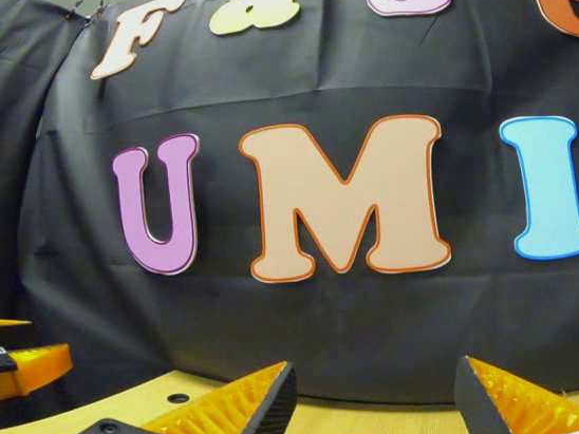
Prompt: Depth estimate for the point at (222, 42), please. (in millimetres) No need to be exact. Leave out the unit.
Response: 706

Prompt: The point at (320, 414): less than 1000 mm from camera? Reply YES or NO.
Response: YES

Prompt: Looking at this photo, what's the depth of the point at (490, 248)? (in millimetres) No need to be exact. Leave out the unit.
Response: 487

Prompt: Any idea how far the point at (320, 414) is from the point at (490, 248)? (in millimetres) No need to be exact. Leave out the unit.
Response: 508

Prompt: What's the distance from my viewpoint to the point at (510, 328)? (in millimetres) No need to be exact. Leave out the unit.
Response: 462

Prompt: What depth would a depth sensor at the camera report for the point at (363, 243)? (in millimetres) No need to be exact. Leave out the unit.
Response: 571

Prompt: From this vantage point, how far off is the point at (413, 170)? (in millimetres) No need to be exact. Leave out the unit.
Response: 539

